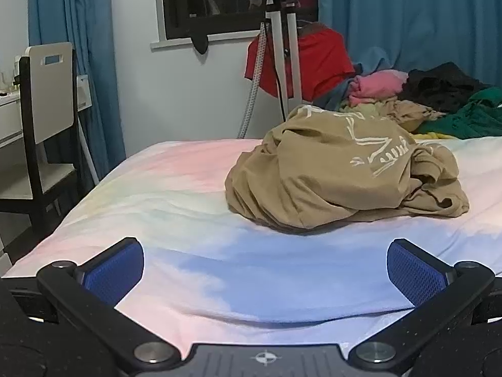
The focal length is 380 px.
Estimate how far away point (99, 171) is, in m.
1.90
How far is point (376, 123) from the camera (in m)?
0.53
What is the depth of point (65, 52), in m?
1.35
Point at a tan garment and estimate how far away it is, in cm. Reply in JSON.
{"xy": [326, 166], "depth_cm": 46.8}
